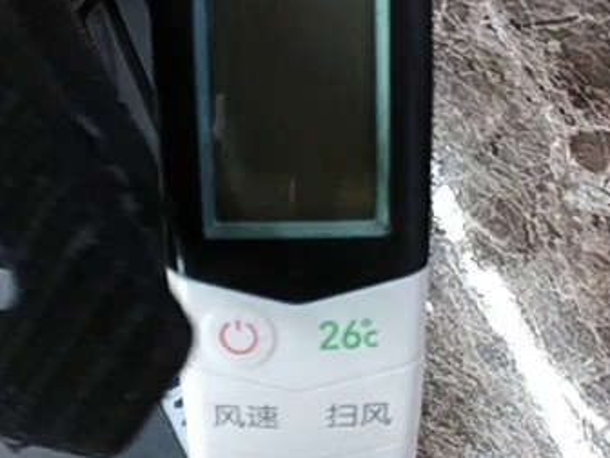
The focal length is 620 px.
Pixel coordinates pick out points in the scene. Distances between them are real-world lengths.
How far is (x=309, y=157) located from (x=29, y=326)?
1.24 inches

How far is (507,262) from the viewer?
22.5cm

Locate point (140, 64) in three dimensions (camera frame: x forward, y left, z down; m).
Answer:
(0.329, 0.092, -0.090)

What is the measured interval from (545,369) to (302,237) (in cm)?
18.7

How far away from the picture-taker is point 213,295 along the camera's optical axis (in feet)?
0.218

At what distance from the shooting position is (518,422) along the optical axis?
0.226m

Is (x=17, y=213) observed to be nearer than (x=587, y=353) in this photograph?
Yes

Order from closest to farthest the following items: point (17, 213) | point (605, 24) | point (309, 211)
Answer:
point (17, 213), point (309, 211), point (605, 24)

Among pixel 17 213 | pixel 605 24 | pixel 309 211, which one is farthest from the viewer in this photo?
pixel 605 24

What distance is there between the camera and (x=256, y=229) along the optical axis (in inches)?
2.53

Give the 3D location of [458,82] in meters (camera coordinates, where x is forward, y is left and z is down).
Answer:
(0.231, -0.059, -0.056)

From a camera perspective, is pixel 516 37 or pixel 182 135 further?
pixel 516 37

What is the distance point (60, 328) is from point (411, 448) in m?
0.047

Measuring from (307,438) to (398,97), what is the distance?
0.134ft

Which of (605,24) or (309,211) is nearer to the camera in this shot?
(309,211)

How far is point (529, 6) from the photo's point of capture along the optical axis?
0.212 m

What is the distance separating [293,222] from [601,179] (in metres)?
0.176

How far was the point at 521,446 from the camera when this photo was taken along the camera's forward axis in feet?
0.738

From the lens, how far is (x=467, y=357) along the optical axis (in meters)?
0.236

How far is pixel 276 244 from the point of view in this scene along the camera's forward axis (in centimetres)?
6.5

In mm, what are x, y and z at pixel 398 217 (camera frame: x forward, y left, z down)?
(64, -10, -1)

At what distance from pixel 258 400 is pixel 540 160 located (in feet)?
0.580

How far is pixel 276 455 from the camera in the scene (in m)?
0.073
